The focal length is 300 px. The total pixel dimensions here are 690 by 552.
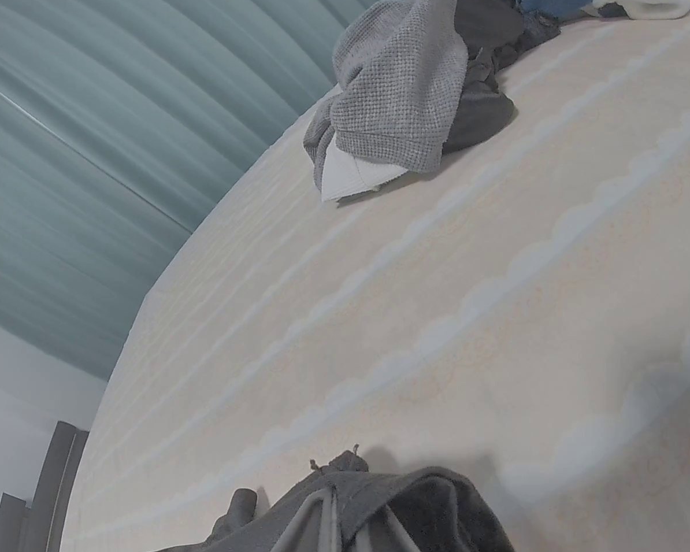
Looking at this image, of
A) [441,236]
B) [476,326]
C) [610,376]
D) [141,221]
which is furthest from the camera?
[141,221]

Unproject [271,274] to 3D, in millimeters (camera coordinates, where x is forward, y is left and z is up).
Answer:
(308, 75, 3)

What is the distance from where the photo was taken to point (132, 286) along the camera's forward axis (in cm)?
160.3

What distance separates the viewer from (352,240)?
0.785ft

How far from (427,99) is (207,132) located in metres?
1.401

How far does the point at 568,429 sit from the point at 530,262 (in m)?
0.076

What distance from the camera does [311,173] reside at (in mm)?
434

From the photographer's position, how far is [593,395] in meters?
0.079

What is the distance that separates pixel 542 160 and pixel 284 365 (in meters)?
0.212

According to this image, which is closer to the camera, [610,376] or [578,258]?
[610,376]

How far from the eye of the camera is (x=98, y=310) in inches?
63.70

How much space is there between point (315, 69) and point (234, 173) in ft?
1.984

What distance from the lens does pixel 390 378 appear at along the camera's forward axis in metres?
0.138

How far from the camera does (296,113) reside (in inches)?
52.17

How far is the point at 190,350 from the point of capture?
1.170ft

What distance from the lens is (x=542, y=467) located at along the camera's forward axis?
7.5 cm

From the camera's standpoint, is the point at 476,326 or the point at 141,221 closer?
the point at 476,326

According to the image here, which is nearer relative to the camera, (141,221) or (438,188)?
(438,188)

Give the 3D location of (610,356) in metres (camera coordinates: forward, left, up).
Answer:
(0.082, -0.094, -0.024)

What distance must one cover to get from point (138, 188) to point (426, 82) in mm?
1608

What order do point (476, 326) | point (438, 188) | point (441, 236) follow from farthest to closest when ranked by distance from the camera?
point (438, 188)
point (441, 236)
point (476, 326)

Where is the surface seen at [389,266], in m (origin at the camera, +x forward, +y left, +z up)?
(0.191, -0.028, 0.006)

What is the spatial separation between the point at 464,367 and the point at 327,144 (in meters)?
0.275
